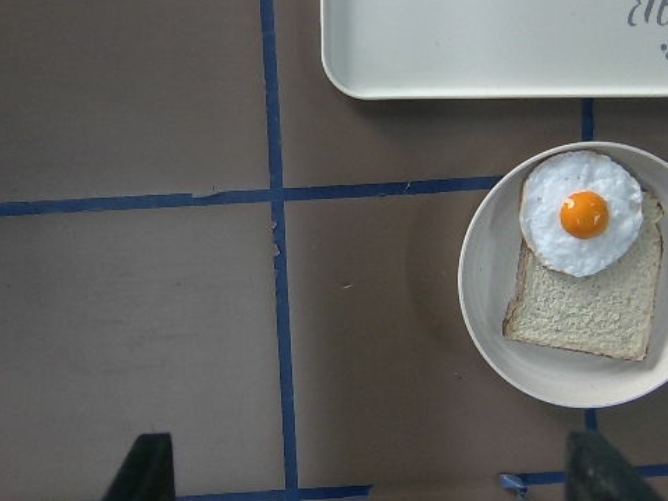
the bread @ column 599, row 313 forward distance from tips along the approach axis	12.7 inches
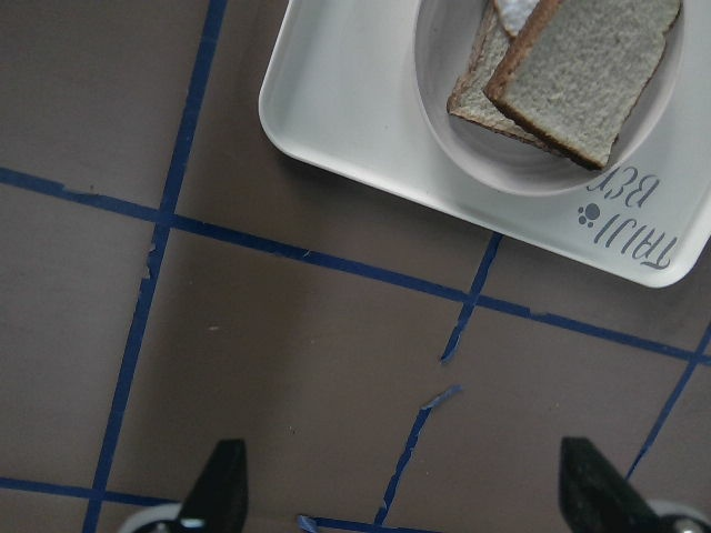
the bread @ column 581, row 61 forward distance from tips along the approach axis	6.3 inches
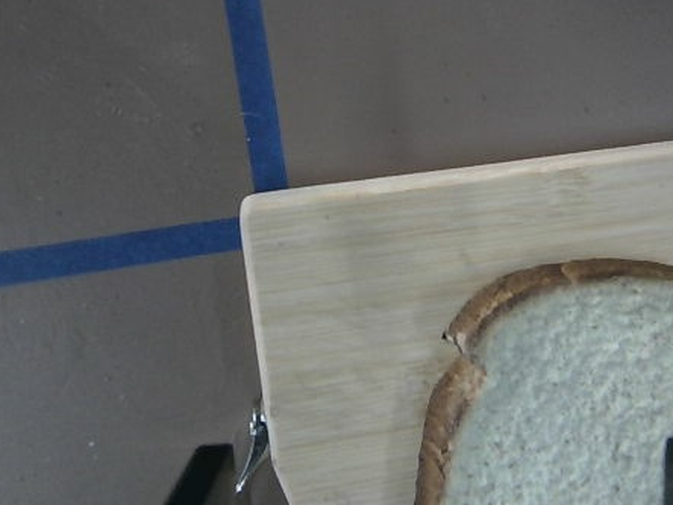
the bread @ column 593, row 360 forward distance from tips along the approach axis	1.8 inches
